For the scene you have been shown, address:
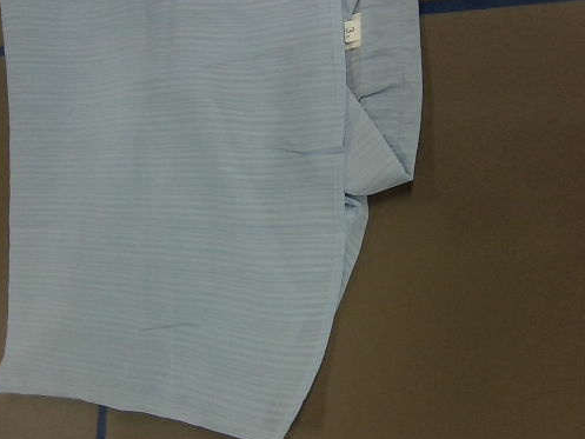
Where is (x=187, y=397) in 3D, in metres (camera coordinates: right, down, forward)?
(-0.081, 0.138, 0.427)

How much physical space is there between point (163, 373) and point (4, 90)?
0.33 m

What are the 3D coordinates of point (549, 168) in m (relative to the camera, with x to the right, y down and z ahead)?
(0.156, -0.031, 0.332)

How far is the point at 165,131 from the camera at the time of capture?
0.45 meters

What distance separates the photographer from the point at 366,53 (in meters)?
0.38

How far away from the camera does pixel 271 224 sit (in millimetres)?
404

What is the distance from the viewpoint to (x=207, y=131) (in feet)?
1.42

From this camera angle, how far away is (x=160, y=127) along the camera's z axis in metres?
0.45

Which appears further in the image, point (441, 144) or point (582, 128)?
point (441, 144)

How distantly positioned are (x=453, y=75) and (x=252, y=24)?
161 mm

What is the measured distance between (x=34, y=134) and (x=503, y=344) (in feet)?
1.46

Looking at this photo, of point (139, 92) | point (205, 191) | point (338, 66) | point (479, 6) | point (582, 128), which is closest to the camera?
point (582, 128)

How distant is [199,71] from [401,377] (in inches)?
10.98

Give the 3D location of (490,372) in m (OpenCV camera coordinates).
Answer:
(0.122, 0.094, 0.342)

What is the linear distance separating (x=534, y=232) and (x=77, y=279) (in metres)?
0.37

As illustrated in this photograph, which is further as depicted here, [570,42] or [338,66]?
[338,66]

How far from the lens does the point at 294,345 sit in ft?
1.29

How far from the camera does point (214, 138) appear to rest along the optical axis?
0.43 metres

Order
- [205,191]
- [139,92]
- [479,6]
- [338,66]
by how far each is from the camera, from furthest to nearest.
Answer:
[139,92] → [205,191] → [338,66] → [479,6]

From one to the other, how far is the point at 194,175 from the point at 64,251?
154 mm

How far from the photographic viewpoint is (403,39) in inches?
14.52

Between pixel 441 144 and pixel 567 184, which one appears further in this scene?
pixel 441 144

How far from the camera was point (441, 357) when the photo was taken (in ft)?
1.16
